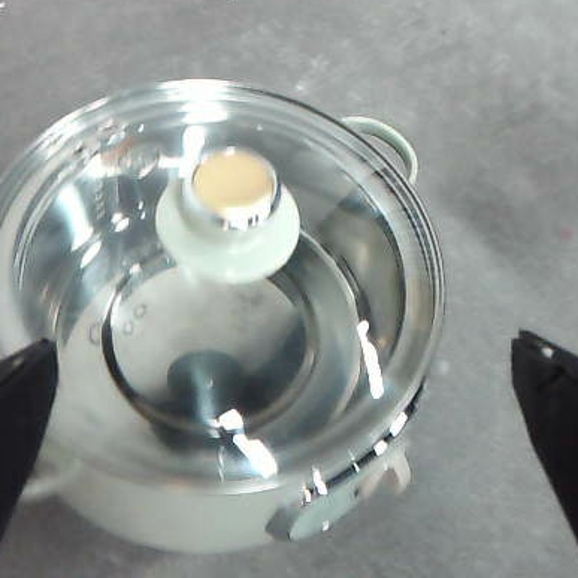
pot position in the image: [232, 490]
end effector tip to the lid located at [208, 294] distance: 349 mm
